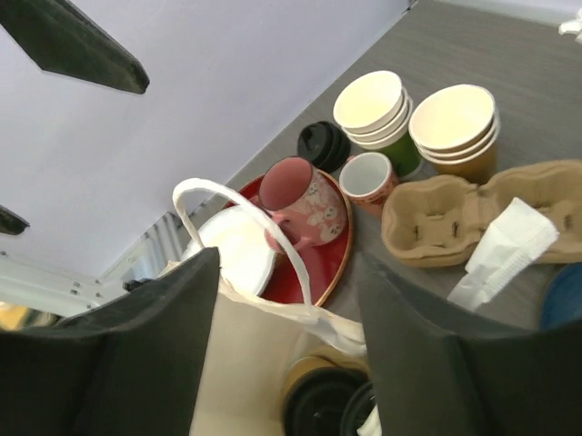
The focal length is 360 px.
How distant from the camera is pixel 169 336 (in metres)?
0.091

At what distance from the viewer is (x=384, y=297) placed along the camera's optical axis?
0.343ft

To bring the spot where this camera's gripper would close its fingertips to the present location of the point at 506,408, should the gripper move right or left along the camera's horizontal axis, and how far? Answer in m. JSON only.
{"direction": "right", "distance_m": 0.034}

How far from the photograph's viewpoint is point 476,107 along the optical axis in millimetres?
374

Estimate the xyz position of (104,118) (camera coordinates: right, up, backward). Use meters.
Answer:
(-0.343, 0.180, -0.643)

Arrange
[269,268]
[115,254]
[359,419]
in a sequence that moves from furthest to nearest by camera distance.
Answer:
[115,254]
[269,268]
[359,419]

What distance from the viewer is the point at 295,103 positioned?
79.5 centimetres

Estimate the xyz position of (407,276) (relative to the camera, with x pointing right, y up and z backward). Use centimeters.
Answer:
(14.6, -7.5, -45.0)

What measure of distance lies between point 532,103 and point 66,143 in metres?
0.748

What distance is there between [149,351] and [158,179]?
73.5 cm

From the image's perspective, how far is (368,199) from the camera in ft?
1.449

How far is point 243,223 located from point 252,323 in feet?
0.905

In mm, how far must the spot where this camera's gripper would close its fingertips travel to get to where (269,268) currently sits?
377

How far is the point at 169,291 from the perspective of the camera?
0.097 m

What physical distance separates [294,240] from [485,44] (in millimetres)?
439

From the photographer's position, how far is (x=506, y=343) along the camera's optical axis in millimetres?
46

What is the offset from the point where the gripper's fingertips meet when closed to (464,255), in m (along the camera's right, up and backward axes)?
(0.183, -0.022, -0.223)

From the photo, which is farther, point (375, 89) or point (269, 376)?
point (375, 89)

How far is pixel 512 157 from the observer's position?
450mm

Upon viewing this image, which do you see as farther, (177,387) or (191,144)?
(191,144)

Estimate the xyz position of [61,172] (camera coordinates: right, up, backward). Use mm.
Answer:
(-435, 86, -664)

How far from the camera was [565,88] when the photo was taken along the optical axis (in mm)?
456

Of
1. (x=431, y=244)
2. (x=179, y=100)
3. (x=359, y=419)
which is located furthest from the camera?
(x=179, y=100)

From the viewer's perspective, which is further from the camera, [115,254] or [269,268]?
[115,254]

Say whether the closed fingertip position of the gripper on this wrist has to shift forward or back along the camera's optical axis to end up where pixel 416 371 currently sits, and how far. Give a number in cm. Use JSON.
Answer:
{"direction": "back", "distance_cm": 7.1}

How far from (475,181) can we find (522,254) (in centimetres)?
36.8
